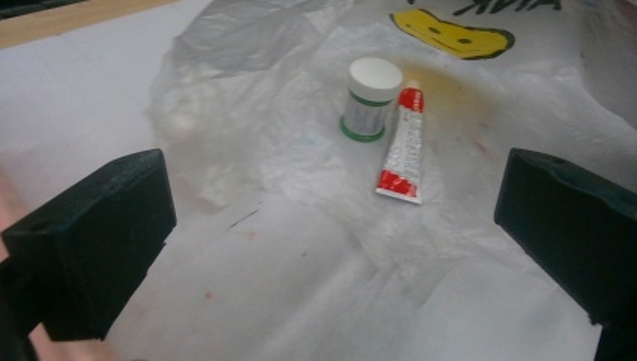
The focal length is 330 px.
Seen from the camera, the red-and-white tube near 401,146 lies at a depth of 25.8 centimeters.
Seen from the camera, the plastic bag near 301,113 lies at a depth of 27.9 centimeters.
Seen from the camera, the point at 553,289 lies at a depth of 20.8 centimeters.
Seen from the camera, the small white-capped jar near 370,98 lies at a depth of 24.1 centimeters.
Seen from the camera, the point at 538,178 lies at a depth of 6.8 centimeters.
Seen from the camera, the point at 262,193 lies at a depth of 22.7 centimeters.
